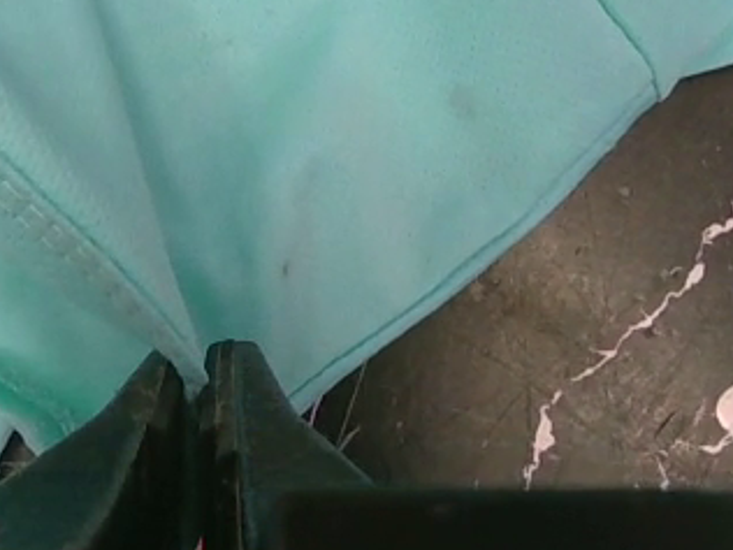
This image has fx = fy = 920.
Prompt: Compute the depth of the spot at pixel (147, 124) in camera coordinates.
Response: Its depth is about 7.4in.

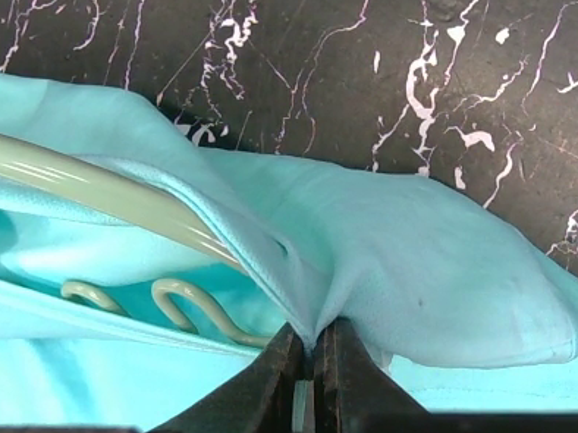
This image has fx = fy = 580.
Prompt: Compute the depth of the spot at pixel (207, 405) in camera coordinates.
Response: Its depth is about 3.5in.

